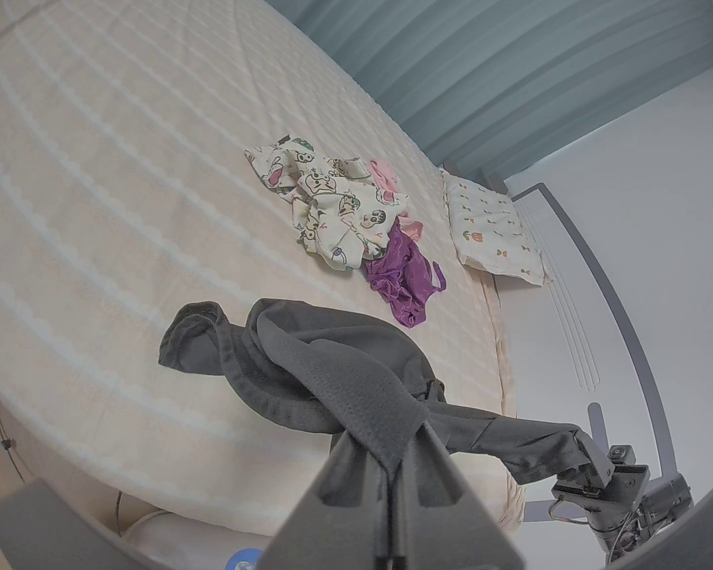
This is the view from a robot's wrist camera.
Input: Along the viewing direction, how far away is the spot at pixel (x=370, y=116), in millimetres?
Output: about 889 millimetres
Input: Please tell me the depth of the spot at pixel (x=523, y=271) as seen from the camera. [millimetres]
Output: about 827 millimetres
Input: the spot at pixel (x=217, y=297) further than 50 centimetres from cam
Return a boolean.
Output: false
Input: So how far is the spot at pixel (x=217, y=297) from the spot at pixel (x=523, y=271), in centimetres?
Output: about 96.7 centimetres
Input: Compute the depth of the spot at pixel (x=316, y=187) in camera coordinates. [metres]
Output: about 0.378 metres
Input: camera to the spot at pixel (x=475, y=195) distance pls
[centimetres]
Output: about 110.5 centimetres
